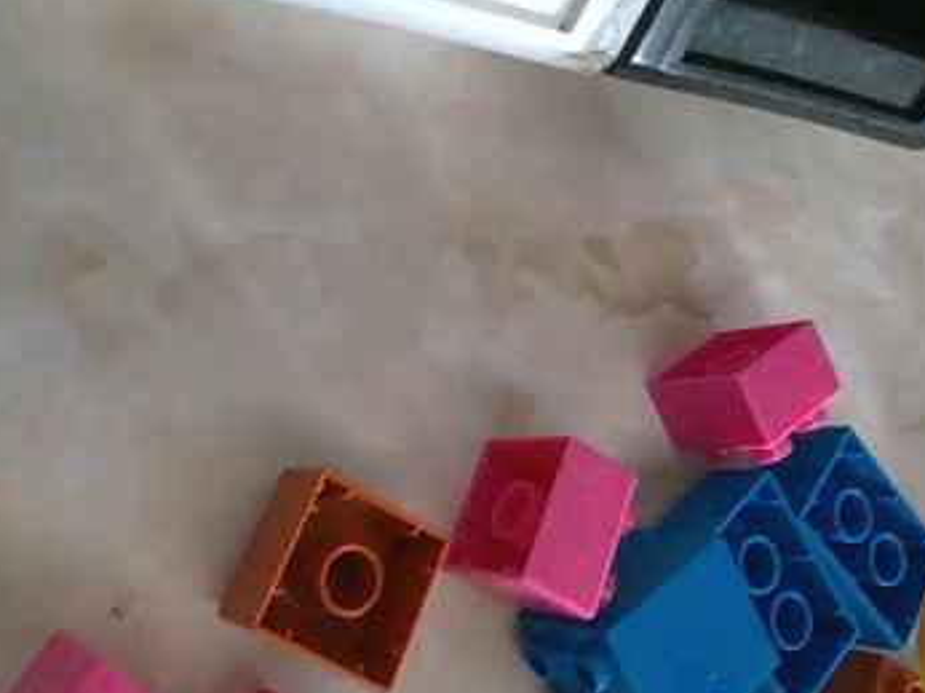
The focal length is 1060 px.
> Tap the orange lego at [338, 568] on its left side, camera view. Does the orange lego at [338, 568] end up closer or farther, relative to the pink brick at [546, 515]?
closer
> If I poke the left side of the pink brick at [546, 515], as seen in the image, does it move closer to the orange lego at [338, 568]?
no
